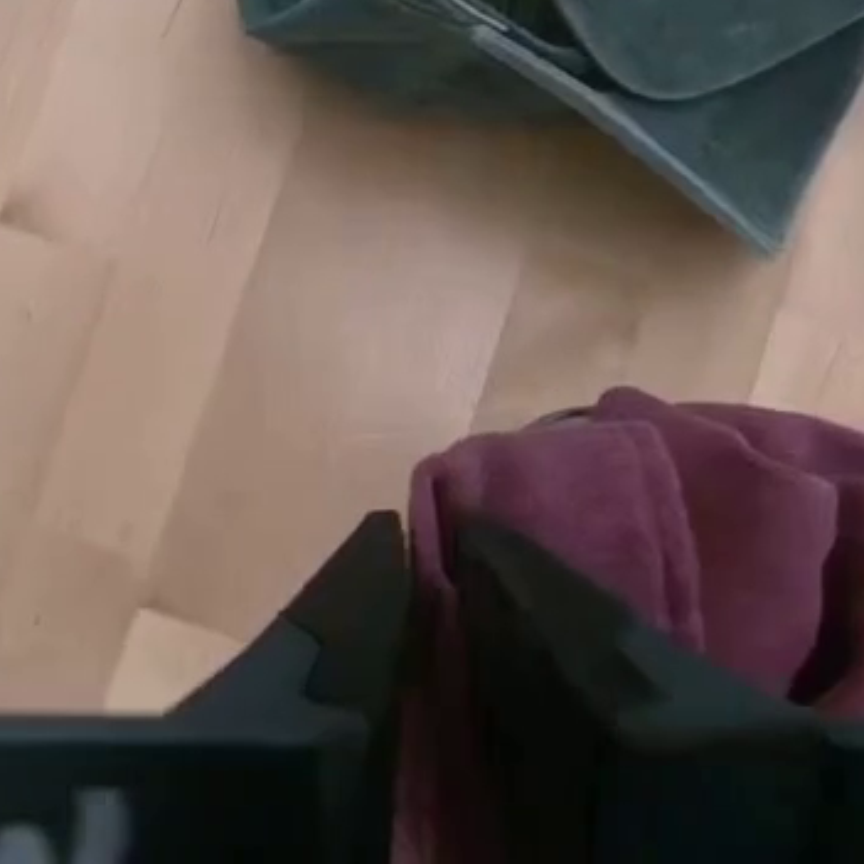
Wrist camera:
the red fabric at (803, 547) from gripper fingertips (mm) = 78
